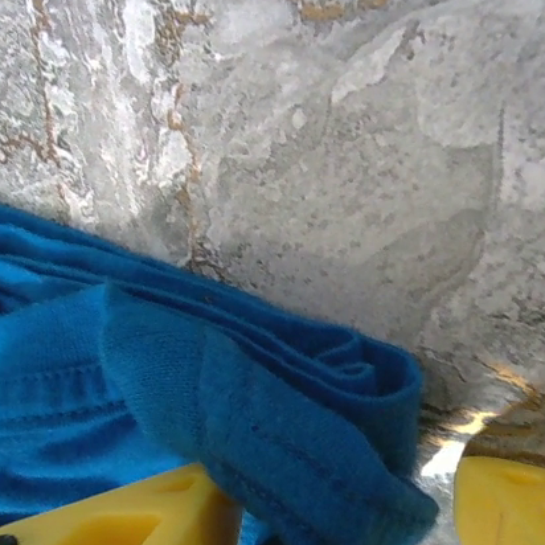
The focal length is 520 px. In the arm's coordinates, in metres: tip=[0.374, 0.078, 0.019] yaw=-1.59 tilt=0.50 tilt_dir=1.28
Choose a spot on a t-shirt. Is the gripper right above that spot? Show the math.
T-shirt: pixel (263, 427)
Spot straight below the gripper: (350, 477)
Error right in the image ≈ -0.006 m
Error up in the image ≈ 0.018 m
Image right, in the arm's axes = (cos(yaw), sin(yaw)) = (cos(-1.59), sin(-1.59)) = (-0.019, -1.000)
Image up, in the arm's axes = (-sin(yaw), cos(yaw)) = (1.000, -0.019)
Move = error right * image right + error up * image up = -0.006 * (-0.019, -1.000) + 0.018 * (1.000, -0.019) = (0.018, 0.006) m
Target = tip + move = (0.374, 0.078) + (0.018, 0.006) = (0.392, 0.084) m
Distance to move = sqrt(0.018^2 + 0.006^2) = 0.019 m
Lined up (within 0.02 m)? 0.019 < 0.02, so yes
